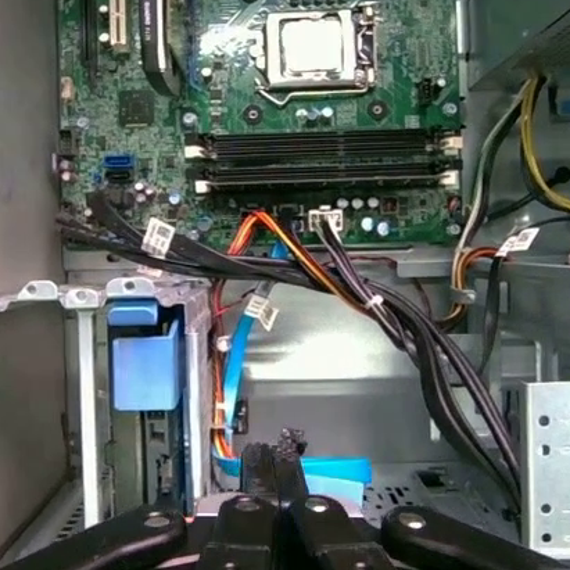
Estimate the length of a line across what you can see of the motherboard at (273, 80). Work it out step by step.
True span ≈ 24.0 cm
Edge pixels: (61, 80), (458, 80)
Span in the image = 458 - 61 = 397 px
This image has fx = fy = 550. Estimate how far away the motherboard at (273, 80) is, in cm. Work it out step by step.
Distance = focal length × true span / span in the image = 550 × 24.0 / 397 = 33.2 cm
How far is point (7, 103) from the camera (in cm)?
26.9
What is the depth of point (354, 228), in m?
0.328
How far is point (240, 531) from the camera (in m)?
0.101
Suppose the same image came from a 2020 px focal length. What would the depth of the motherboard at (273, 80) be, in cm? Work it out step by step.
Distance = focal length × true span / span in the image = 2020 × 24.0 / 397 = 122.1 cm
